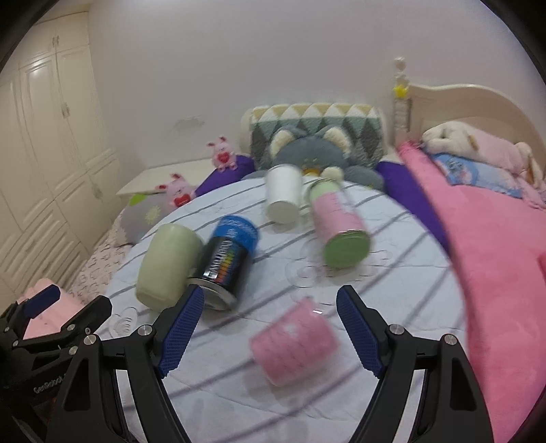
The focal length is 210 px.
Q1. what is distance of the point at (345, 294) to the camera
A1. 10.4 cm.

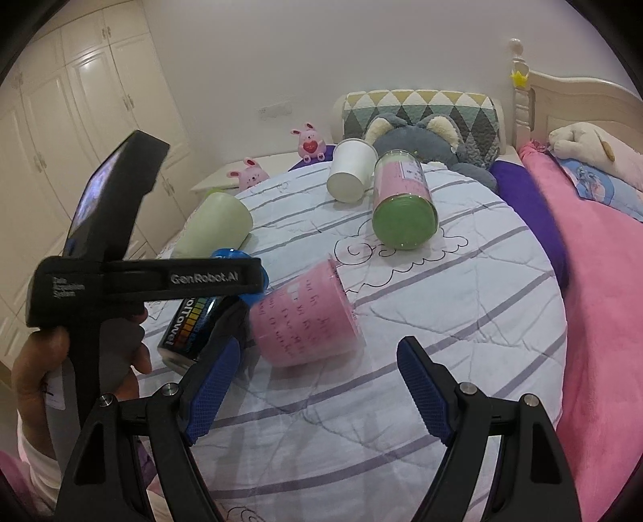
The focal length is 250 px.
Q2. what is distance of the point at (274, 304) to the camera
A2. 16.1 cm.

